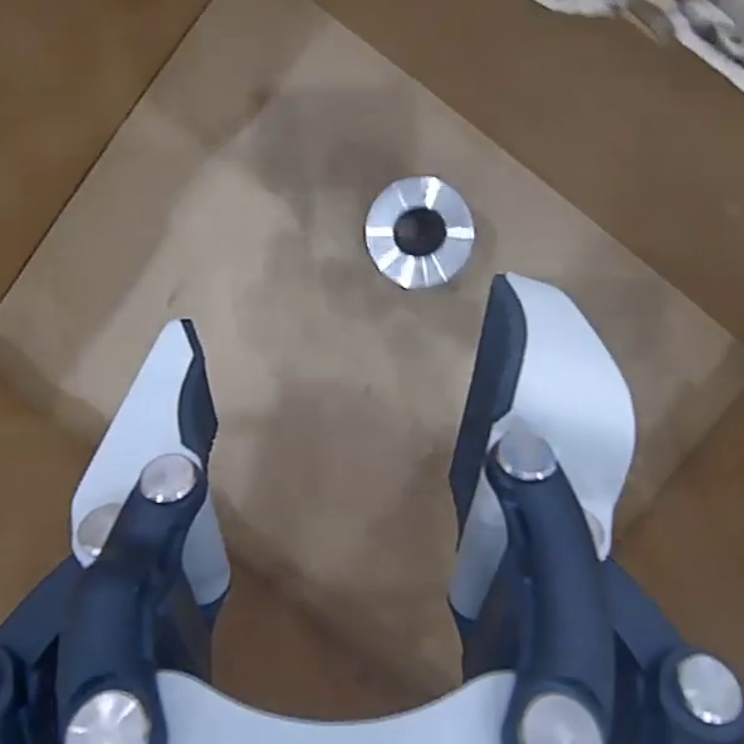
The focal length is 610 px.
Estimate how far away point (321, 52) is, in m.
0.263
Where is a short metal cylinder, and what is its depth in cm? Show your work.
Pixel: (416, 229)
Edge pixels: (413, 177), (426, 287)
Apparent span = sqrt((426 - 413)^2 + (287 - 177)^2) = 111 px
Physical span: about 4.0 cm
Depth = focal length * physical span / apparent span = 610 * 4.0 / 111 = 22.0 cm
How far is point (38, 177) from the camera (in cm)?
24.1
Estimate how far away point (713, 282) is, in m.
0.228
